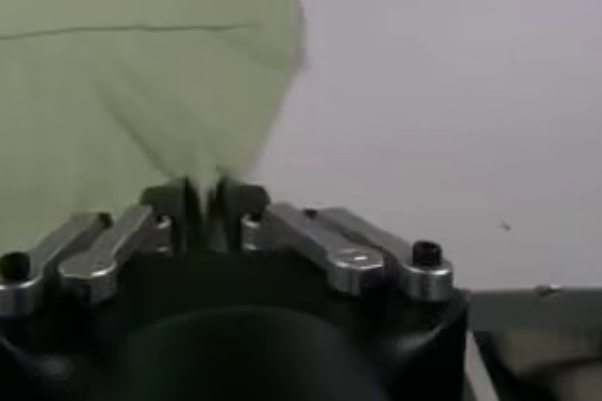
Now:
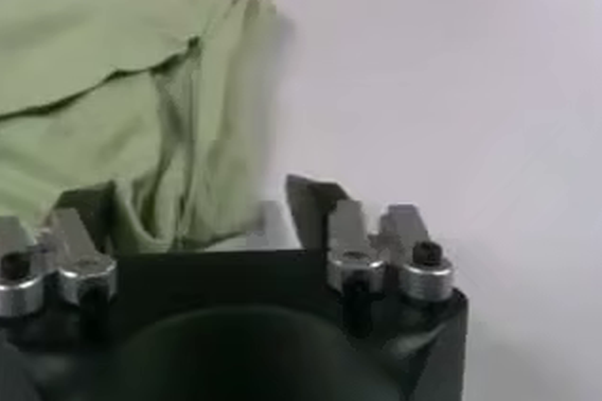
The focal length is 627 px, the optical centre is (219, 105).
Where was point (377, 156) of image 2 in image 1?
out of view
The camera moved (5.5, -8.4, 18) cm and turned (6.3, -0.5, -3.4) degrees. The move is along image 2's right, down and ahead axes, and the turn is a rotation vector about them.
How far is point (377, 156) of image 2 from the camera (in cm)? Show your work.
Match in image 1: out of view, so can't triangulate
Estimated depth ≈ 25.9 cm
